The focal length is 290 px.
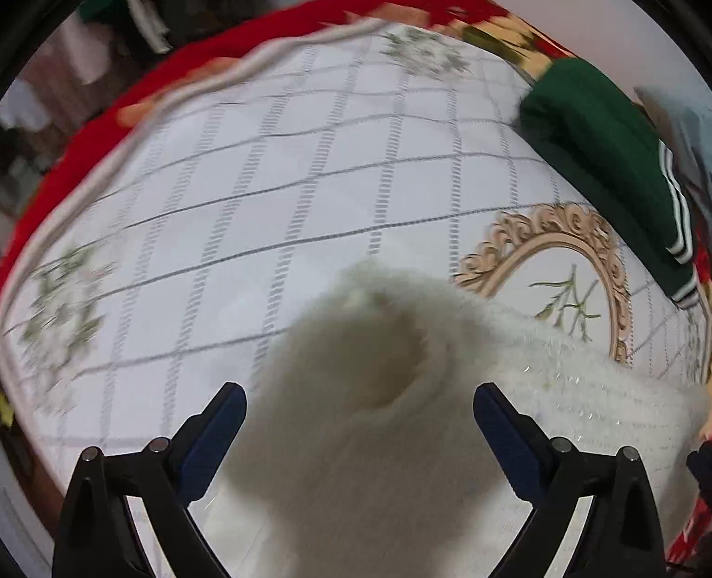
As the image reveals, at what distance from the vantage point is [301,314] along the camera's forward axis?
7.92 inches

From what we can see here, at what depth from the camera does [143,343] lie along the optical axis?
0.18 m

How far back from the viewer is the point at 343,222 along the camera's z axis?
227 mm

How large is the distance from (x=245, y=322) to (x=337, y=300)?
0.07 m

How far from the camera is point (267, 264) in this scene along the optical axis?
0.21m

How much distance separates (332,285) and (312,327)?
1.36 inches

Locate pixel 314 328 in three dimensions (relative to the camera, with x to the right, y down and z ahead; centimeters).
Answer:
(-3.0, 2.7, 19.7)

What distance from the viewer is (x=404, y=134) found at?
0.27 m

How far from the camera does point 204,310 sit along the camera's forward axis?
0.20 metres

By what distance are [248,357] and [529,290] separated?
0.24 m

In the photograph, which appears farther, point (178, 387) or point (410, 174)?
point (410, 174)

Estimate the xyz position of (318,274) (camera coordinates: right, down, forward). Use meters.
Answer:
(-0.028, -0.011, 0.212)

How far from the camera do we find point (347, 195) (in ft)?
0.77

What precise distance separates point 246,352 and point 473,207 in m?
0.23

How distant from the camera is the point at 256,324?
0.20 metres

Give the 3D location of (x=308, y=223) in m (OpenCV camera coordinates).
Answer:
(-0.038, -0.053, 0.224)

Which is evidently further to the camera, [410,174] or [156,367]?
[410,174]

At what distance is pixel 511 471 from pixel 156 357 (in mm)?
241

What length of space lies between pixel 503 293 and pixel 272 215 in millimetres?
207

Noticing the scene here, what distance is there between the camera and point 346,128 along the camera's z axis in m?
0.26
